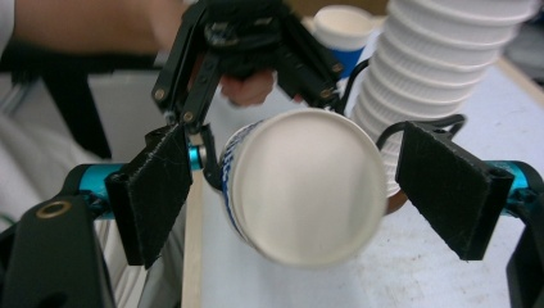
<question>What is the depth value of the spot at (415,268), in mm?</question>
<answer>Approximately 259mm.</answer>
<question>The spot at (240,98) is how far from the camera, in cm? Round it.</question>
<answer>Approximately 22cm.</answer>
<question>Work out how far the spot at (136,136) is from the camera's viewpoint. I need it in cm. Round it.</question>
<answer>Approximately 122cm.</answer>
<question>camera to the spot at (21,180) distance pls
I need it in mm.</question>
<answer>Approximately 258mm.</answer>
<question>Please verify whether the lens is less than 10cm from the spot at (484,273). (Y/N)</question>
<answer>N.</answer>
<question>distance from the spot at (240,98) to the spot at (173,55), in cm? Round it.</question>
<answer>Approximately 6cm.</answer>
